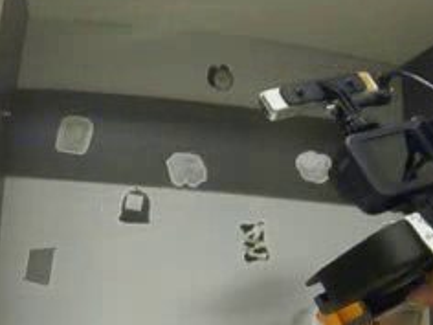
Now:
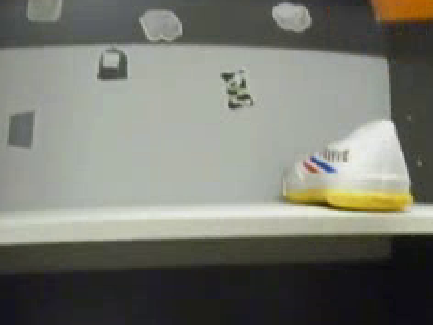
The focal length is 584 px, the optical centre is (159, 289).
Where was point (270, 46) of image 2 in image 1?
[291, 198]
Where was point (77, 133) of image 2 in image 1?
[95, 275]
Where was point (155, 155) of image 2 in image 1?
[168, 299]
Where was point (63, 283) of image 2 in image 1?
out of view
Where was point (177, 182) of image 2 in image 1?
out of view
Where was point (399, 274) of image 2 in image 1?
out of view
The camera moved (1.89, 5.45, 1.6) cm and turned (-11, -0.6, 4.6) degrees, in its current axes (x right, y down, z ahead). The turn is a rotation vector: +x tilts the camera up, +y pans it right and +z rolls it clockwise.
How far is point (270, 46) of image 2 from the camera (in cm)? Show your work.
Match in image 1: (291, 198)
Lens distortion: too large to triangulate
Estimated depth: about 61.2 cm
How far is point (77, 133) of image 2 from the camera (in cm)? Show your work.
Match in image 1: (95, 275)
Lens distortion: too large to triangulate
Estimated depth: about 61.0 cm
